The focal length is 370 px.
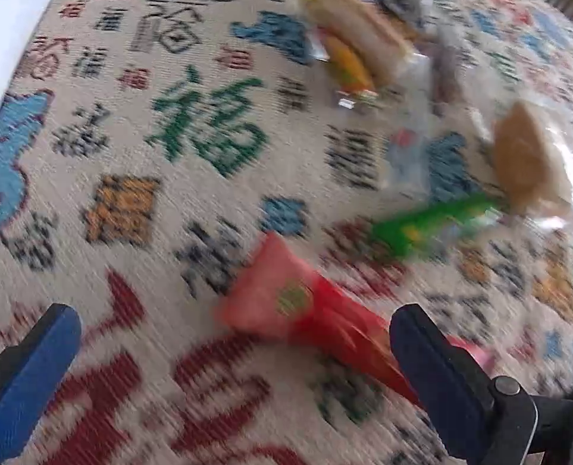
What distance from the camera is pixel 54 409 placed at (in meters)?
0.098

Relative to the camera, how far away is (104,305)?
0.378 ft

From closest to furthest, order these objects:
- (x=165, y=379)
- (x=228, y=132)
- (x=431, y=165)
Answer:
(x=165, y=379) → (x=228, y=132) → (x=431, y=165)

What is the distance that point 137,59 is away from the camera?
15.3 cm

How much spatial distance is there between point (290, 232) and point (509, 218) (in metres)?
0.133

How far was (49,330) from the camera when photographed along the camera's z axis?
7.7 cm

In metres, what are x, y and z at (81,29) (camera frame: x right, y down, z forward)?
(-0.107, -0.108, 0.151)

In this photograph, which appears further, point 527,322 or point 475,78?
point 475,78

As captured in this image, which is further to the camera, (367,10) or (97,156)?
(367,10)

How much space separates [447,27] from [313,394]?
0.277 m

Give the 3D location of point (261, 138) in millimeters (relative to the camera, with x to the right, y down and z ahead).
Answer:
(-10, -40, 154)

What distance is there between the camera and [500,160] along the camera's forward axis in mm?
197

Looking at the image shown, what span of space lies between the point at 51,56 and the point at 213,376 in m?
0.168

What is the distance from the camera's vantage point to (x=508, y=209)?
18.5 centimetres

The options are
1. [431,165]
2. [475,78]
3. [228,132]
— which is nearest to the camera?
[228,132]

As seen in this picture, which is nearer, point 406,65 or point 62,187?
point 62,187

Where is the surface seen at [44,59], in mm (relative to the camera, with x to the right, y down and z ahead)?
(-119, -86, 140)

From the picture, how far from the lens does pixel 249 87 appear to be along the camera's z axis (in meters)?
0.163

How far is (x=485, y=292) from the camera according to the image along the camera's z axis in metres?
0.159

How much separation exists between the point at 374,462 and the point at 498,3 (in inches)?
17.98

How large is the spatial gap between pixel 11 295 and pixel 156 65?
0.402ft

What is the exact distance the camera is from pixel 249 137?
153 millimetres

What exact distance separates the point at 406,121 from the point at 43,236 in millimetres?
181
